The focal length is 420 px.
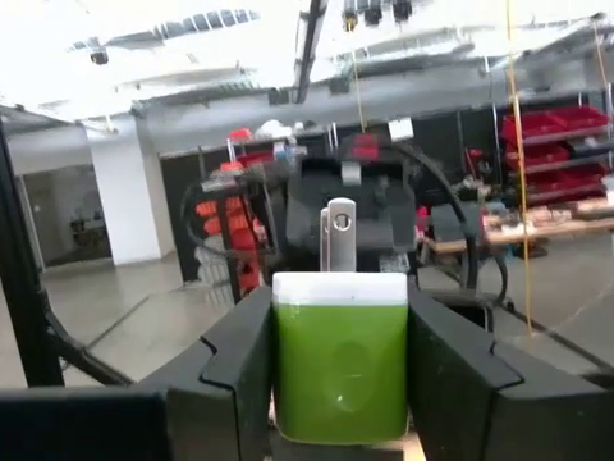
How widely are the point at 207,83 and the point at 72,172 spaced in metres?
2.213

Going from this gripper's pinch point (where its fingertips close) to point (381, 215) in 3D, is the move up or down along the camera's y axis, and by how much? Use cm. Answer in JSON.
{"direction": "up", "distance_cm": 2.6}

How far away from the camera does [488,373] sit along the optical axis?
0.204ft

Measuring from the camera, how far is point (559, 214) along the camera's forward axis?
8.030ft

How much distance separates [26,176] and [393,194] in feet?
20.637

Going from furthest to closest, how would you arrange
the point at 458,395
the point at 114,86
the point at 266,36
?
1. the point at 114,86
2. the point at 266,36
3. the point at 458,395

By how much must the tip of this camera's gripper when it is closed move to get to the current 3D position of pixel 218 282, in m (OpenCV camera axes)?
(-0.598, 0.325, 2.597)

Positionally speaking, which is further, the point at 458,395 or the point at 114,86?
the point at 114,86

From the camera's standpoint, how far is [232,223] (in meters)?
2.564

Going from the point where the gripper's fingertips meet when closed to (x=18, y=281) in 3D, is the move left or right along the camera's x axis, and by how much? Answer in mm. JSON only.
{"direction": "left", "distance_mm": 395}

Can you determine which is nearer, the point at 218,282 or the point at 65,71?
the point at 218,282

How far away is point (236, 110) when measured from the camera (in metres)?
5.302

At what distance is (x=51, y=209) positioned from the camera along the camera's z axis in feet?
17.404

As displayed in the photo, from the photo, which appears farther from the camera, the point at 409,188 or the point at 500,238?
the point at 500,238

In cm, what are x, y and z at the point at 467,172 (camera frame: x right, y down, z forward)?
(187.8, -68.2, 488.4)

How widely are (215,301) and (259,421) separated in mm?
2806

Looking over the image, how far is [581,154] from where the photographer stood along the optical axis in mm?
4754

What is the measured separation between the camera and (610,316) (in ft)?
9.190

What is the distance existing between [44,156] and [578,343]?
601.6 cm

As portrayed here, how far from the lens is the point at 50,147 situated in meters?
5.249

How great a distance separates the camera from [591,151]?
475.5cm

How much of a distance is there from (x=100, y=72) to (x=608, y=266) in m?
5.368

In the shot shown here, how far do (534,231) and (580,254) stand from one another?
8.890 ft

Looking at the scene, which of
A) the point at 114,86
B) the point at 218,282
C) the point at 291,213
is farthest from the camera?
the point at 114,86

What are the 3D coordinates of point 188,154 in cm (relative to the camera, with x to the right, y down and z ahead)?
(-140.4, -90.0, 481.9)

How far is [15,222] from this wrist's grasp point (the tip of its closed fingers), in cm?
58.3

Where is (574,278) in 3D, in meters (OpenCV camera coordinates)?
(2.328, 0.418, 3.631)
